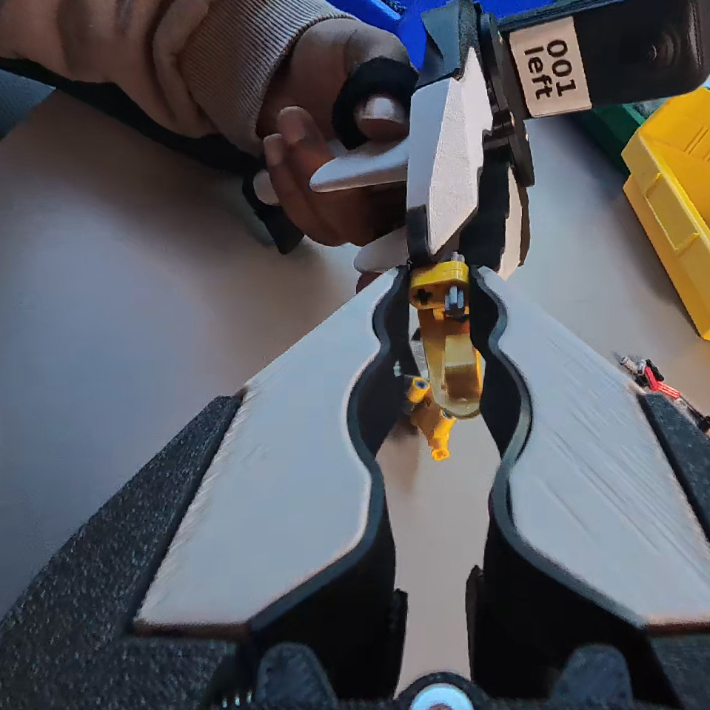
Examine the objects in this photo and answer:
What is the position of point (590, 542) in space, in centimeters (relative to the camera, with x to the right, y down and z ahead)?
(2.9, 2.3, 6.9)

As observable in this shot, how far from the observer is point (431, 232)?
0.15 metres

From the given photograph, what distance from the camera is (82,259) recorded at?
26.7cm

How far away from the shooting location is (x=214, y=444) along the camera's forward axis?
9.0 cm

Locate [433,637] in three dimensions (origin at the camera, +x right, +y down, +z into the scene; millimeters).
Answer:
(30, 98, 209)

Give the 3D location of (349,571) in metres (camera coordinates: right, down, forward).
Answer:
(0.000, 0.025, 0.070)

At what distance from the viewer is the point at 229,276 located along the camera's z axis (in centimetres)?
28.7

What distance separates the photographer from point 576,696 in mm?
55

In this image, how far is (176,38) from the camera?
0.943 feet

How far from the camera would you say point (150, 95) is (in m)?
0.31

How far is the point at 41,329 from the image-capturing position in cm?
24.1

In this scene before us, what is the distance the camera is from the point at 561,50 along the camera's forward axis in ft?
0.78
